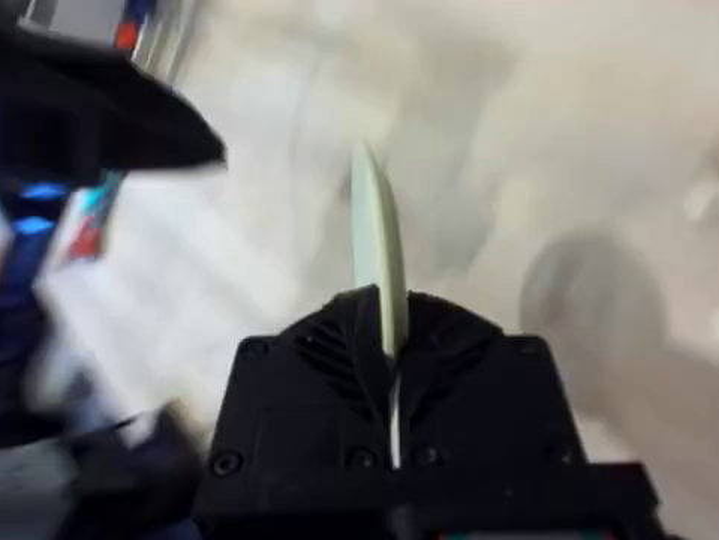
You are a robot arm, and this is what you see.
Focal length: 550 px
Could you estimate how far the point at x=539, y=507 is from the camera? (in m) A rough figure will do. 0.10 metres
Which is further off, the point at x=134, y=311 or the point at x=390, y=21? The point at x=134, y=311
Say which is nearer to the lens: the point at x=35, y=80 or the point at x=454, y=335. The point at x=454, y=335
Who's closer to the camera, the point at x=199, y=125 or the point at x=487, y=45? The point at x=199, y=125
